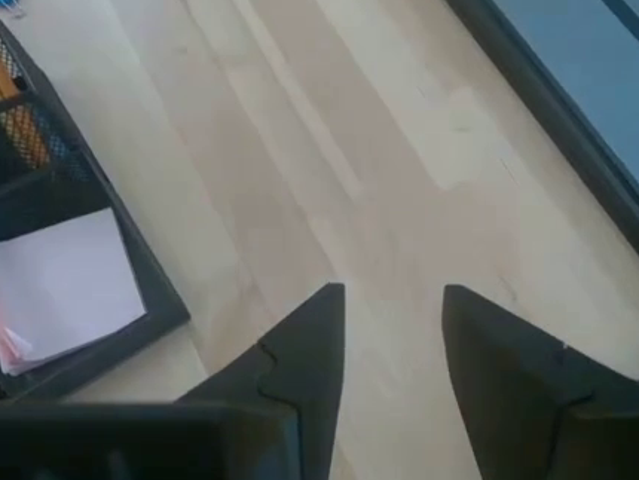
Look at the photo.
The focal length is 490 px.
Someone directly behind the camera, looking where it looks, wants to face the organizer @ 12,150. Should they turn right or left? Left.
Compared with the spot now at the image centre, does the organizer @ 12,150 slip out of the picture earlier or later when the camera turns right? Earlier.
